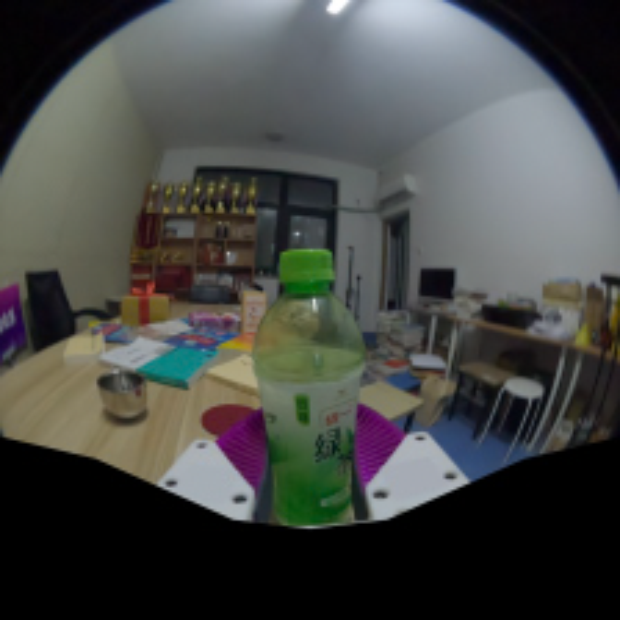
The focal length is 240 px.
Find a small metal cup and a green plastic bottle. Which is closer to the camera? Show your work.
Small metal cup: at (123, 397), depth ≈ 23.4 cm
Green plastic bottle: at (311, 402), depth ≈ 9.1 cm
Depths: 9.1 < 23.4
Closer to the camera: green plastic bottle
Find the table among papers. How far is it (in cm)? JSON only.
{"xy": [178, 411], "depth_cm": 30.0}
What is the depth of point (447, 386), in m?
1.555
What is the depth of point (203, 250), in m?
2.967
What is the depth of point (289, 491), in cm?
10.4
